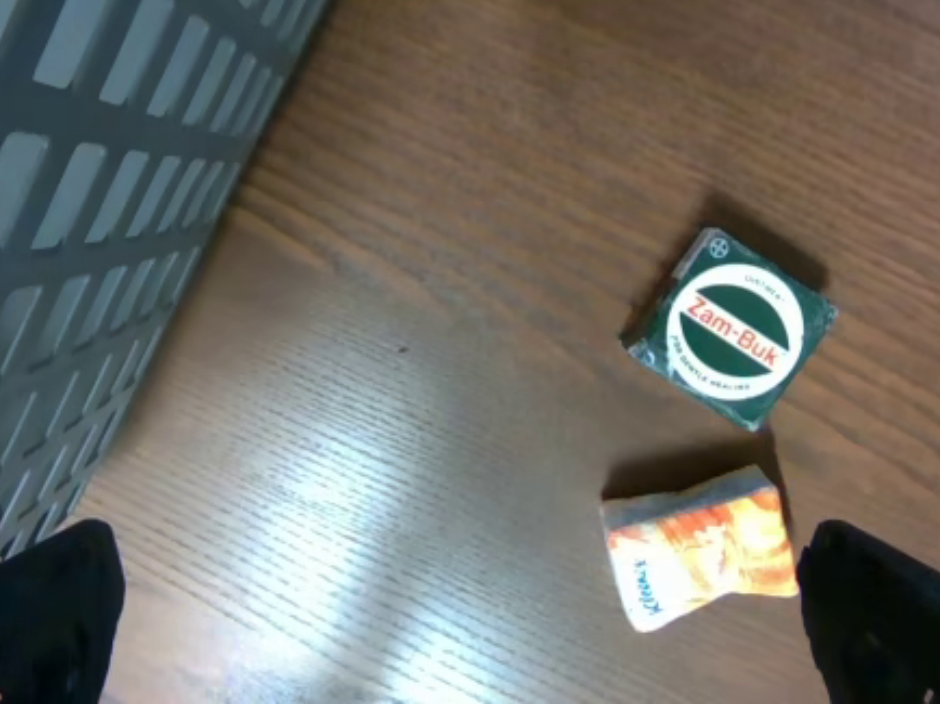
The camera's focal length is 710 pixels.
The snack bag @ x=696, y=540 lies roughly 0.226 m from the fingertips.
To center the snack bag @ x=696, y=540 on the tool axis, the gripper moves 0.100 m right and 0.138 m down.
